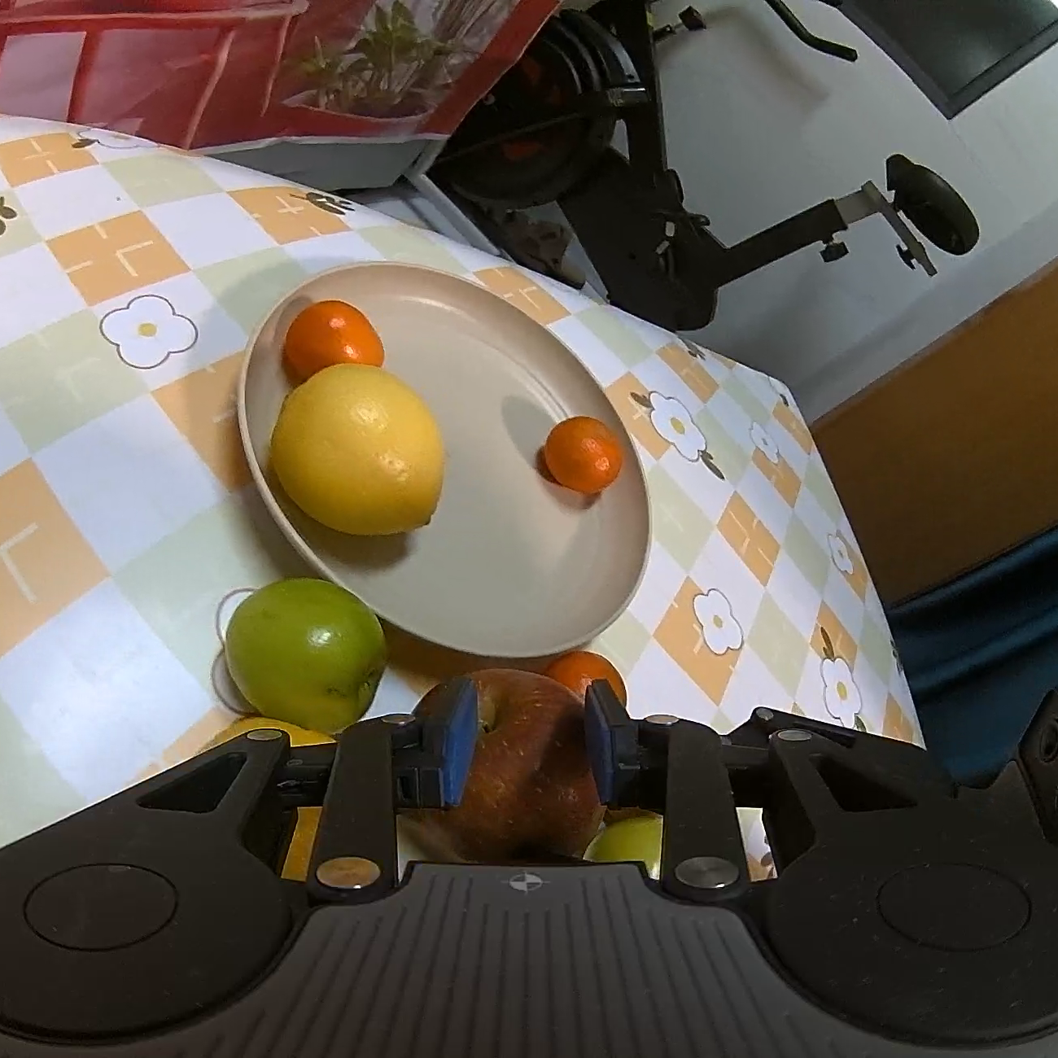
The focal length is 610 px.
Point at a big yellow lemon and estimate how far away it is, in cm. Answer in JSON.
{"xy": [357, 448], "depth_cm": 18.1}
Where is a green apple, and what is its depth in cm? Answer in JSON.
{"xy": [304, 652], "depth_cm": 15.4}
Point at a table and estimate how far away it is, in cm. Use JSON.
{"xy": [52, 489], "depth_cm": 15.9}
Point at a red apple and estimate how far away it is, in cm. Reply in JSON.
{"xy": [532, 782], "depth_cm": 14.3}
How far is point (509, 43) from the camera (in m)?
0.818
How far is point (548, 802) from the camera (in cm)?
14.2
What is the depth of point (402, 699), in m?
0.208
